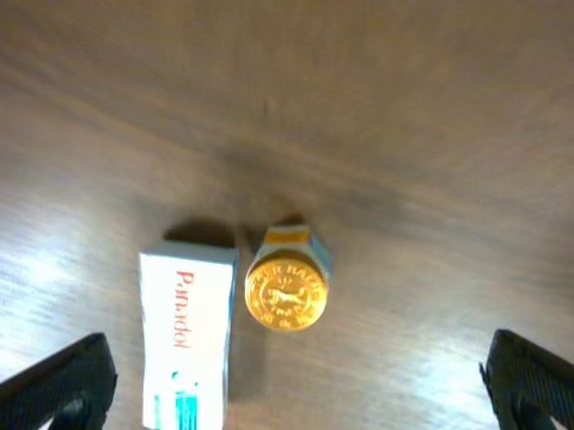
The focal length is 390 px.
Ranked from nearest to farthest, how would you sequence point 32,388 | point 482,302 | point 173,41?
1. point 32,388
2. point 173,41
3. point 482,302

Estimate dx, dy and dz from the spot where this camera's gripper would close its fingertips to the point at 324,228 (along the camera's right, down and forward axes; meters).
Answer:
(0.019, -0.026, 0.132)

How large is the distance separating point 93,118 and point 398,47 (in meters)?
0.17

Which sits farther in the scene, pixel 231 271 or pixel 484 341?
pixel 484 341

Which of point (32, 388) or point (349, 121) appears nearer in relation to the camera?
point (32, 388)

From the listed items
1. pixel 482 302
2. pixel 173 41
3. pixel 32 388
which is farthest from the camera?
pixel 482 302

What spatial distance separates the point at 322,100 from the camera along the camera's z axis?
0.679 ft

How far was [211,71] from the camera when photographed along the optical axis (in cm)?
20.8

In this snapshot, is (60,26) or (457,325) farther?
(457,325)

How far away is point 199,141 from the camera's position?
0.22 m

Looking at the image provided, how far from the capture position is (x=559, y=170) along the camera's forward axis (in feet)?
0.68

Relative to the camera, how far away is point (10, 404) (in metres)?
0.07

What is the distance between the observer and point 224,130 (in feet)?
0.71

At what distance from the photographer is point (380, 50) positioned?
0.20 metres

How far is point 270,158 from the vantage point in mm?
218

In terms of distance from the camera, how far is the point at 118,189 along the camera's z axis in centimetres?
23.1

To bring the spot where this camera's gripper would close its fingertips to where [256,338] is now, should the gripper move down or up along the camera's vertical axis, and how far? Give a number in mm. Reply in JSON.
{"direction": "down", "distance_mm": 46}

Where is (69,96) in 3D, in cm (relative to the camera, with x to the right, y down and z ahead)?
(-11.9, -6.5, 21.8)

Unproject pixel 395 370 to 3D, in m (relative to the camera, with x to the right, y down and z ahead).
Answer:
(0.071, 0.103, 0.251)

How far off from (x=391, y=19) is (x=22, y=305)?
283 mm

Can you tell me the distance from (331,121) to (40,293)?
0.704 ft

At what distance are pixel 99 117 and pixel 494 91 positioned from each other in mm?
214

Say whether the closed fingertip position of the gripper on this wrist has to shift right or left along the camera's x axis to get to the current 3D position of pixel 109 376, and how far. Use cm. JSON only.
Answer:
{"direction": "left", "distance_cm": 4.6}

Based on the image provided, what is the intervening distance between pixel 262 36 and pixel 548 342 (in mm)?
251

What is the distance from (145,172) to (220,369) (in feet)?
0.40

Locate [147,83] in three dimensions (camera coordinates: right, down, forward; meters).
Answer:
(-0.075, -0.071, 0.212)

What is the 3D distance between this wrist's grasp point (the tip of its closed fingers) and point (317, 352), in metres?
0.17
